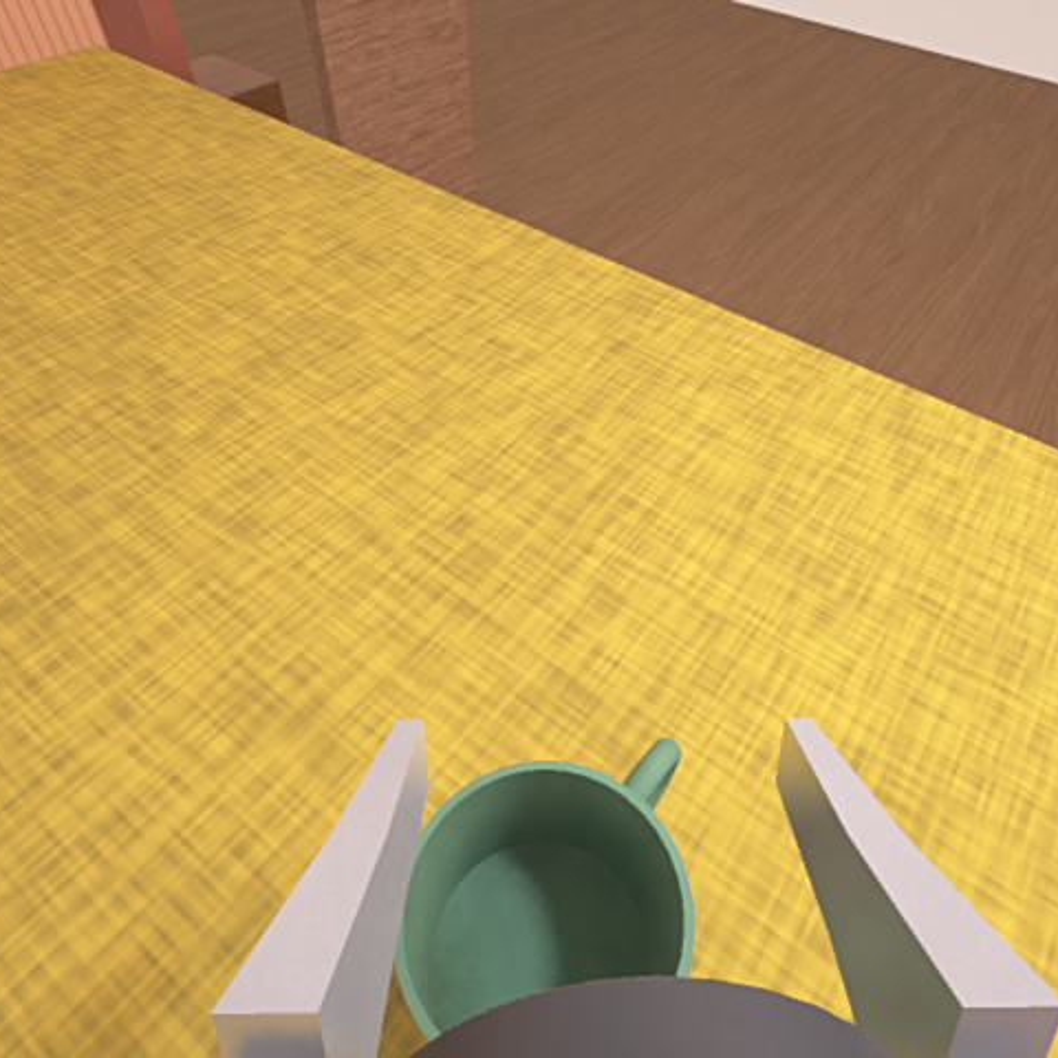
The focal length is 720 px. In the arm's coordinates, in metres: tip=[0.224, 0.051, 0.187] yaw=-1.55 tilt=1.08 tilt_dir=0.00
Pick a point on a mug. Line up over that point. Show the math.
Mug: pixel (543, 889)
Going straight down, the gripper lands at: (568, 919)
Offset right in the image ≈ -0.010 m
Offset up in the image ≈ 0.011 m
Image right, in the arm's axes = (cos(yaw), sin(yaw)) = (cos(-1.55), sin(-1.55)) = (0.021, -1.000)
Image up, in the arm's axes = (-sin(yaw), cos(yaw)) = (1.000, 0.021)
Move = offset right × image right + offset up × image up = -0.010 × (0.021, -1.000) + 0.011 × (1.000, 0.021) = (0.011, 0.010) m
New position = tip + move = (0.224, 0.051) + (0.011, 0.010) = (0.235, 0.061) m
Distance to move = √(0.011² + 0.010²) = 0.015 m
Already lined up (within 0.02 m)? 0.015 < 0.02, so yes
